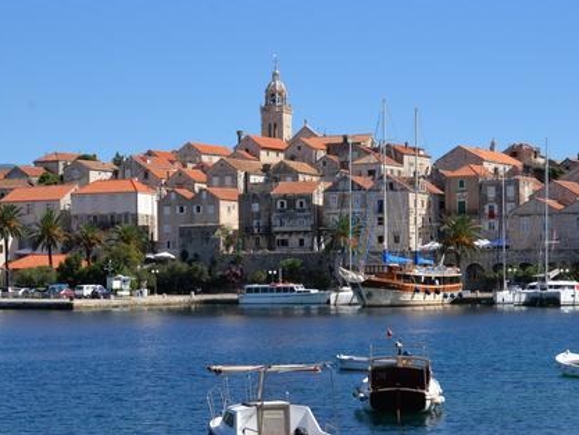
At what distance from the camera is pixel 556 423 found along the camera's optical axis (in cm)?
3710

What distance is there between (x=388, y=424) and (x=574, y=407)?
6420 millimetres

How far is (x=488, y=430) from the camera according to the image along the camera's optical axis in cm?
3611

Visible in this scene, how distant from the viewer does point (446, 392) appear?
45800 mm

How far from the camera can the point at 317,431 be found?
95.1 ft

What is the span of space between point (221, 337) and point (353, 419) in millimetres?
40106

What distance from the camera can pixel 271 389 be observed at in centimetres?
4636

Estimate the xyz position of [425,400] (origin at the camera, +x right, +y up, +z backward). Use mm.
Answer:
(3932, -5302, -39420)

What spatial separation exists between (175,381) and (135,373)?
4.77m

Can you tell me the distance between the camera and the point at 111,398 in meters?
46.2

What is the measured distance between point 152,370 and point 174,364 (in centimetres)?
274

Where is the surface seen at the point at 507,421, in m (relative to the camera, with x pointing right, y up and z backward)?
(6.06, -5.67, -37.86)

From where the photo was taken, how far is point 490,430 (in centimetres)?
3611

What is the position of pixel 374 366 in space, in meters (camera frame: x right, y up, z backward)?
(2.48, -4.36, -39.99)

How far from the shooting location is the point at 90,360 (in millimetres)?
63738

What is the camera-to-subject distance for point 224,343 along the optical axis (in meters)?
73.4
